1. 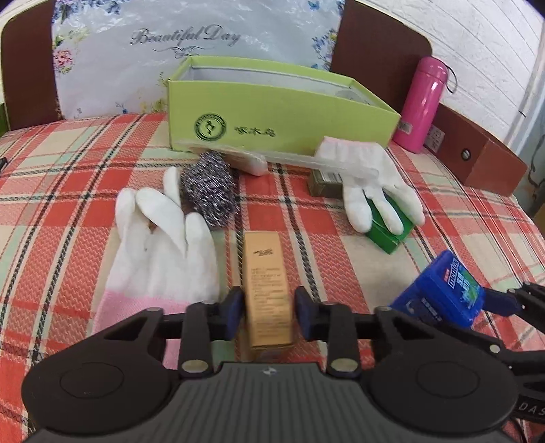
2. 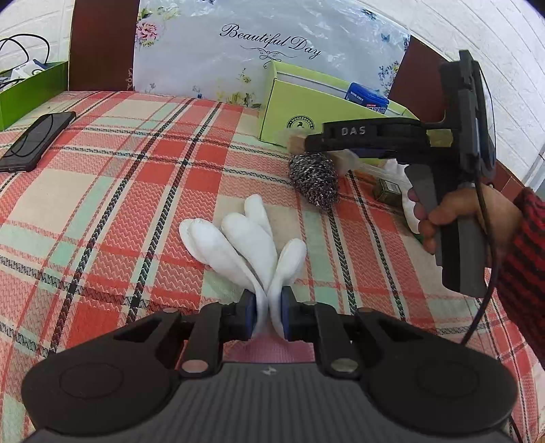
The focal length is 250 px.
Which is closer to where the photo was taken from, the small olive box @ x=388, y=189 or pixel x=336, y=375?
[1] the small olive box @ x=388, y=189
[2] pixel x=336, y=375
[2]
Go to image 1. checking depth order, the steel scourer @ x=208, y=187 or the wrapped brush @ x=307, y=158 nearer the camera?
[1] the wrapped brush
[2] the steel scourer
[2]
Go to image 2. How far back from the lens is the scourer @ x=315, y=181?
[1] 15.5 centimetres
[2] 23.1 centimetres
[2]
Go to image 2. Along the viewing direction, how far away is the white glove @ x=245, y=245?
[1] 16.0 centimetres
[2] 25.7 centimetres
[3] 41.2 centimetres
[1]
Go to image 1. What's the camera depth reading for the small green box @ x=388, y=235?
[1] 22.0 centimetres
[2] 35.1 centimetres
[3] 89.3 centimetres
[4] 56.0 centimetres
[1]
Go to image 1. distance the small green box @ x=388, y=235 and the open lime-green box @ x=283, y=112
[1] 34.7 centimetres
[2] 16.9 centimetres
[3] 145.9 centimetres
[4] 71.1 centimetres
[2]
